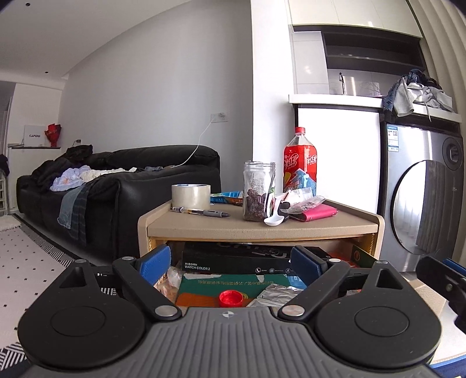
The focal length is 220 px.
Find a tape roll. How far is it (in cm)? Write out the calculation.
Location: (191, 196)
Opposite edges: (171, 195), (209, 197)
Size in the image = sqrt((209 - 171)^2 + (197 - 195)^2) = 38 px
Real size: about 8.7 cm
Depth = focal length * real size / size in the image = 220 * 8.7 / 38 = 50.4 cm
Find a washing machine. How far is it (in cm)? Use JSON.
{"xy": [405, 200], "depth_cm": 84.9}
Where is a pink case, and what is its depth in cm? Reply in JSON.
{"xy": [322, 210], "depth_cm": 40.8}
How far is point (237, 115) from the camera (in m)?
1.81
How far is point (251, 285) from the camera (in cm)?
31.8
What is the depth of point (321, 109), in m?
1.03
